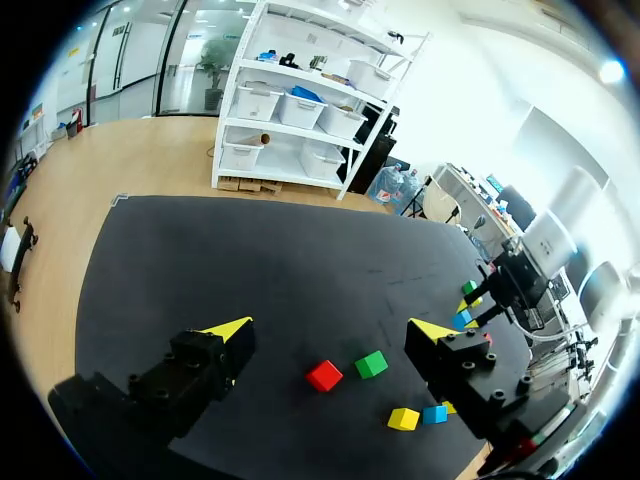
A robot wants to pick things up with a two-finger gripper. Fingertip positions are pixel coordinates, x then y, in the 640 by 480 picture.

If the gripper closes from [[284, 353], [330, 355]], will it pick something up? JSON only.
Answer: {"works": false, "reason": "slips"}

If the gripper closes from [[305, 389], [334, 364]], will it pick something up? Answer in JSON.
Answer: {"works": true}

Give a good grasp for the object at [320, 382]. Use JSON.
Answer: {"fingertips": [[298, 391], [339, 362]]}

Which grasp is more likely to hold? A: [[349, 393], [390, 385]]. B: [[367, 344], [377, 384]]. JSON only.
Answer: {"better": "B", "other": "misses"}

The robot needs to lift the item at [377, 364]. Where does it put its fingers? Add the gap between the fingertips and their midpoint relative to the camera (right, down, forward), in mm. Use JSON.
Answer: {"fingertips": [[347, 378], [384, 354]], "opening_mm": 77, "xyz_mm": [55, 176, 265]}

